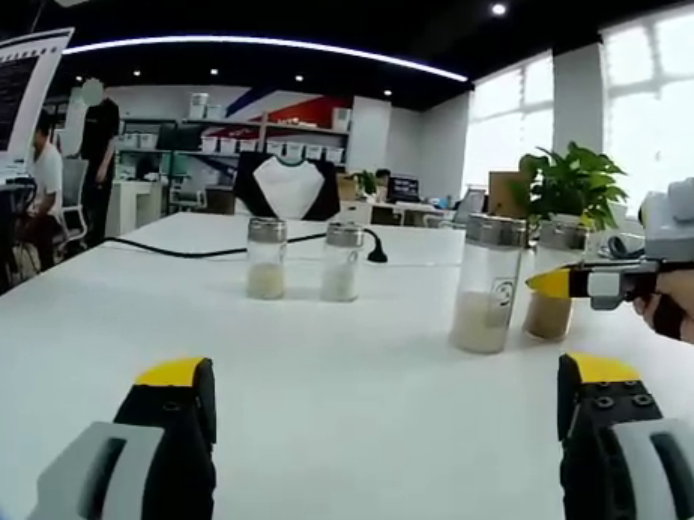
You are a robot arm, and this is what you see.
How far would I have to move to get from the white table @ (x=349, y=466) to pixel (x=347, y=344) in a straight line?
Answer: Looks like 13.6 cm.
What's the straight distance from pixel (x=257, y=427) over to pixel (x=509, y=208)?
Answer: Roughly 98.4 cm in a straight line.
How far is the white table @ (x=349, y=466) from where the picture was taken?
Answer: I'd say 13.5 cm.
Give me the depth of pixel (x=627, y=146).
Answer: Approximately 163.9 cm.
